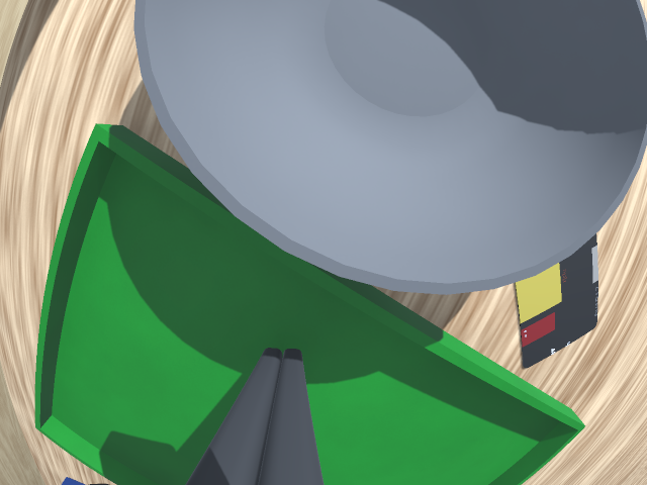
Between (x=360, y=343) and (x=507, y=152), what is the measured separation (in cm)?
9.4

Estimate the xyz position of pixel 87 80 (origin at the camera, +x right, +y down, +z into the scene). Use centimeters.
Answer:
(-10.0, -6.9, 10.2)

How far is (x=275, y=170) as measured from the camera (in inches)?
3.43

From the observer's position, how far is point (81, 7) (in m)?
0.092

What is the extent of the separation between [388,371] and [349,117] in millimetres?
106

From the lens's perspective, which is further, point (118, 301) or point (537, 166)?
point (118, 301)

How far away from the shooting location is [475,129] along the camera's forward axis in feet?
0.348

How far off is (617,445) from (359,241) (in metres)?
0.350

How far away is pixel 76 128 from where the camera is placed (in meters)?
0.107

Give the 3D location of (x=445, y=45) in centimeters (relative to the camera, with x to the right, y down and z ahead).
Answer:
(4.4, -7.1, 9.9)

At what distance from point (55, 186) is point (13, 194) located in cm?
3.6

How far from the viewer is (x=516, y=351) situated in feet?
0.455

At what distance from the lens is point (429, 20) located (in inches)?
3.79

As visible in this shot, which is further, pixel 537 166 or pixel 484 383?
pixel 484 383

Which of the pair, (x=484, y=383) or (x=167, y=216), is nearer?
(x=167, y=216)

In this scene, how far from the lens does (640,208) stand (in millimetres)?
119

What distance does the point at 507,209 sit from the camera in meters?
0.092
